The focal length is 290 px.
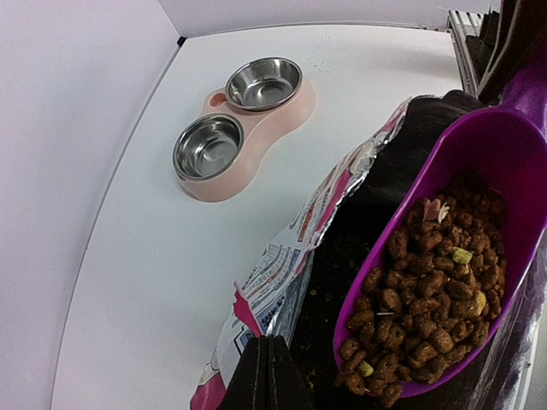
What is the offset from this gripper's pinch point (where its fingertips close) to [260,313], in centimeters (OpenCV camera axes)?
(-0.2, -1.1, 1.0)

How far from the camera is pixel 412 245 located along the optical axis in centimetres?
9.7

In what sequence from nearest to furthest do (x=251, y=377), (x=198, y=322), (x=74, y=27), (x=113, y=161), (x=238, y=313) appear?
(x=251, y=377), (x=238, y=313), (x=198, y=322), (x=74, y=27), (x=113, y=161)

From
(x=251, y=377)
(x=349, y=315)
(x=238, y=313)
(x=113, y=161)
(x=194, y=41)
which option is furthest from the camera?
(x=194, y=41)

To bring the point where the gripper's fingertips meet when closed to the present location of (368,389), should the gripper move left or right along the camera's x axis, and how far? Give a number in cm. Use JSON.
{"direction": "right", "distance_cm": 3.7}

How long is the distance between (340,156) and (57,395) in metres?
0.766

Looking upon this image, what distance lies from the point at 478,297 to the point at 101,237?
0.625 m

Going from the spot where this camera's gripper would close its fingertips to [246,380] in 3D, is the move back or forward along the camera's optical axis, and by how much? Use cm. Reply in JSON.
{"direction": "back", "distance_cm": 2.6}

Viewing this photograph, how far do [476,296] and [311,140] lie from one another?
1.405 feet

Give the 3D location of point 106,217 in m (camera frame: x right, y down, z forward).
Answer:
(-0.339, 0.037, 0.557)

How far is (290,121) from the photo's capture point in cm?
48.7

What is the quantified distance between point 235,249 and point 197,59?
20.24 inches

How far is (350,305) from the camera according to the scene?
0.308ft

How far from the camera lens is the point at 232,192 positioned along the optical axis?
47.8 centimetres

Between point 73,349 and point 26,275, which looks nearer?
point 26,275

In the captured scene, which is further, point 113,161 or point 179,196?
point 113,161

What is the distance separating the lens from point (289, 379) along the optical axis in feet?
0.219

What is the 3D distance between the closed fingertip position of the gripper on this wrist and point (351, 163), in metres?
0.083

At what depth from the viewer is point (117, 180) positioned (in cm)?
58.9

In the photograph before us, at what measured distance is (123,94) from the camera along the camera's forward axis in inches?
24.15

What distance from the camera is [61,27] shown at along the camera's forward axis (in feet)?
1.364

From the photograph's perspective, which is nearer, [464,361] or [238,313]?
[464,361]

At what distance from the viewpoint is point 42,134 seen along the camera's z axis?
43.6 cm

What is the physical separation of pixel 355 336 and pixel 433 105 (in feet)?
0.350

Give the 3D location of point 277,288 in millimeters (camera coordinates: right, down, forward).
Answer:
(4, 32, 104)

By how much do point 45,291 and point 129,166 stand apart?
331 millimetres

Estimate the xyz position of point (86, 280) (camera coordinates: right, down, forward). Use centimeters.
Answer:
(-37.2, 16.7, 51.1)
